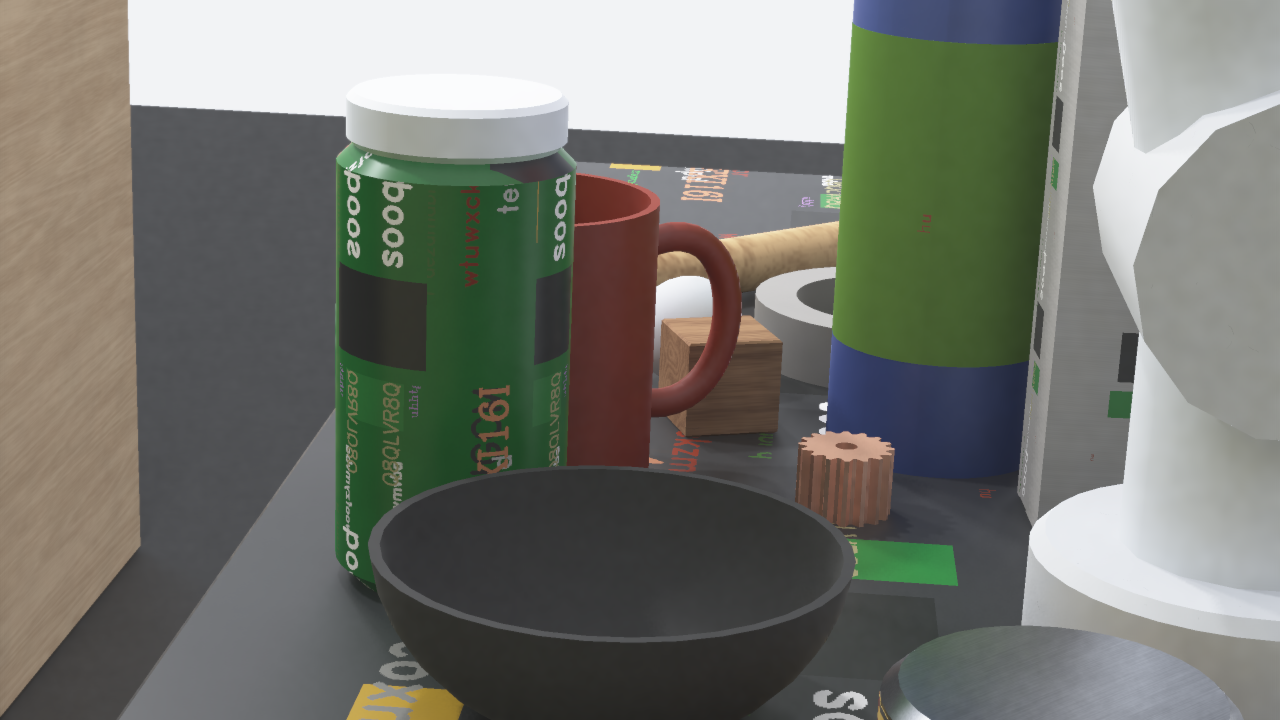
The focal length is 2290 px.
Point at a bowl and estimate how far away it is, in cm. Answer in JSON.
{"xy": [609, 584], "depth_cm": 64.2}
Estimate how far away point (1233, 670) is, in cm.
58.5
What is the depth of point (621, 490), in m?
0.647
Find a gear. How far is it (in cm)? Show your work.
Position in the image: (845, 477)
Edge pixels: (796, 476), (891, 481)
Span in the image = sqrt((891 - 796)^2 + (481 - 476)^2) = 95 px
Actual span: about 3.1 cm
Depth = focal length * actual span / span in the image = 2290 * 3.1 / 95 = 74.7 cm
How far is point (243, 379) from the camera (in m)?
3.334
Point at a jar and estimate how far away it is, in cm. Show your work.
Position in the image: (448, 290)
Edge pixels: (336, 332), (570, 333)
Span in the image = sqrt((570 - 336)^2 + (333 - 332)^2) = 234 px
Actual span: about 6.7 cm
Depth = focal length * actual span / span in the image = 2290 * 6.7 / 234 = 65.6 cm
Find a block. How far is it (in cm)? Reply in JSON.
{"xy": [739, 384], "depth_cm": 81.9}
